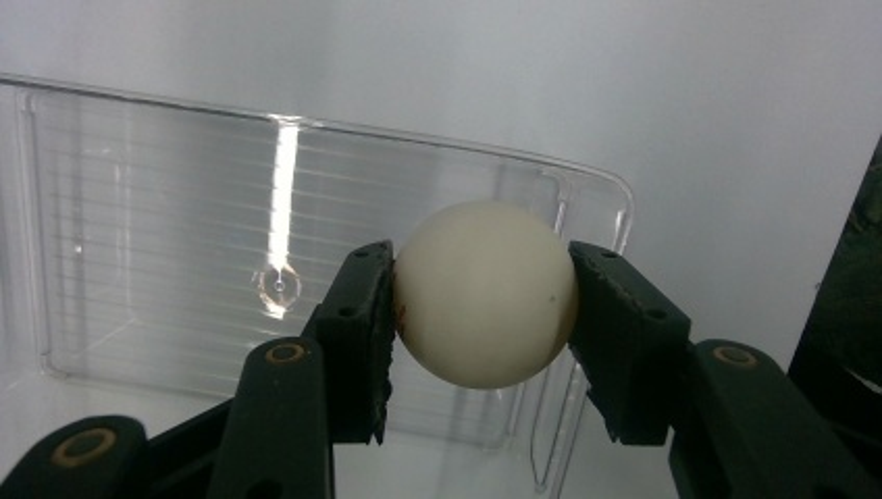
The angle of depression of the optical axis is 75°.
